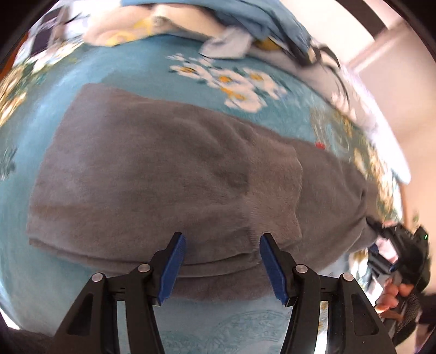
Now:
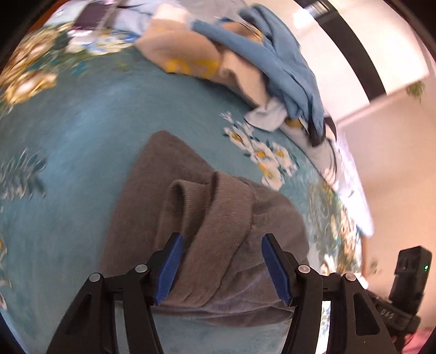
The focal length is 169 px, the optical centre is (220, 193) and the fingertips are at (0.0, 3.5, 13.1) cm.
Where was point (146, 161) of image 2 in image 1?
[74, 110]
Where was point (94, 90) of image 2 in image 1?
[50, 87]
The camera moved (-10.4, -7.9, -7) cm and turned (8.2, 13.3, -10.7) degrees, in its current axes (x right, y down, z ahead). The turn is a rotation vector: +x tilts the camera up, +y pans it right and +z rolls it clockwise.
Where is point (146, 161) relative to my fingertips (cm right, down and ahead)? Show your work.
In image 1: (74, 110)
Lens distortion: too large to triangulate
Depth by eye ≈ 16.7 cm
Right of the camera ≈ -7.9 cm
Down from the camera ≈ -3.4 cm
From the fingertips = (right, down, depth) - fingertips = (-7.9, -3.4, 16.7) - (0.0, 3.5, 13.1) = (-7.9, -6.9, 3.6) cm
Between the fingers? no
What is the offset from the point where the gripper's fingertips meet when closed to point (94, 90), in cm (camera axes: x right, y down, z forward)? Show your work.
In image 1: (50, 87)
Lens distortion: too large to triangulate
Depth by eye ≈ 16.0 cm
Right of the camera ≈ -18.5 cm
Down from the camera ≈ -15.1 cm
From the fingertips = (right, down, depth) - fingertips = (-18.5, -15.1, 16.0) - (0.0, 3.5, 13.1) = (-18.5, -18.6, 2.9) cm
Between the fingers? no
